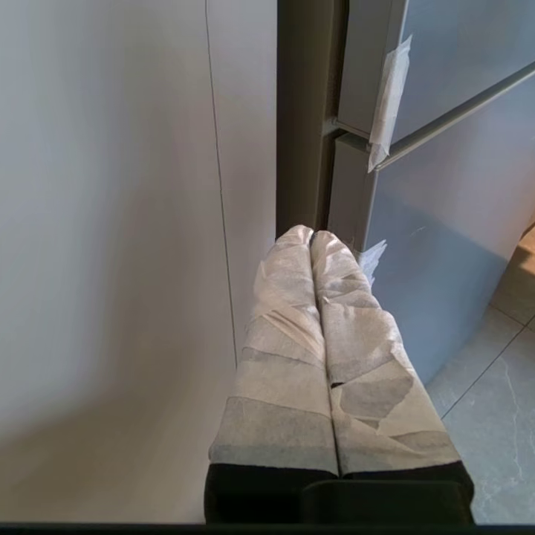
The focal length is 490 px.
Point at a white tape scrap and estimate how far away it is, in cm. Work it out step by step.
Position in the image: (397, 58)
Edge pixels: (374, 166), (401, 43)
Size in pixels = √((401 - 374)² + (166 - 43)²) = 126 px
True size ≈ 10.1 cm
Distance from the camera = focal length · true size / size in pixels = 490 · 10.1 / 126 = 39.3 cm
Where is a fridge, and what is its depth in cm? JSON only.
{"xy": [433, 88], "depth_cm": 43.5}
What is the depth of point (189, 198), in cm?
39.8
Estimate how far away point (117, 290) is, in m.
0.398
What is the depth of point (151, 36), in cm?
30.1
